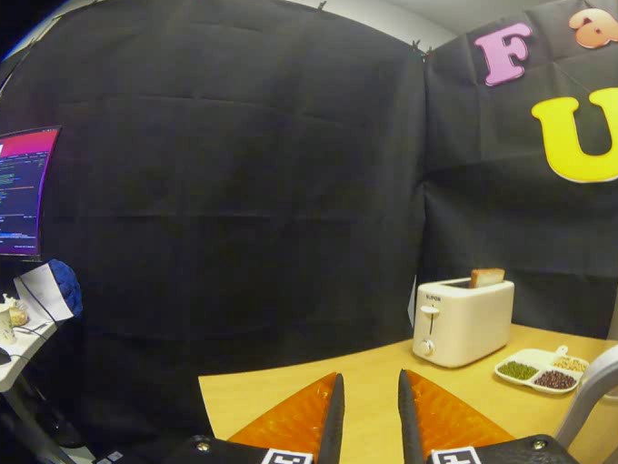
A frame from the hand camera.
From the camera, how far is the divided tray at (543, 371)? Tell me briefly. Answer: Close to 320 mm.
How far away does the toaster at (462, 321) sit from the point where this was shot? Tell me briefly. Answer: 420 mm, roughly.
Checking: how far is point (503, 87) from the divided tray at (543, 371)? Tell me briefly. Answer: I'd say 950 mm.
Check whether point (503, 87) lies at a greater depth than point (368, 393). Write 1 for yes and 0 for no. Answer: 1
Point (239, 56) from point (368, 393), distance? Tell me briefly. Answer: Looks like 1036 mm.
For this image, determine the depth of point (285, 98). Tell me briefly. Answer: I'd estimate 820 mm.
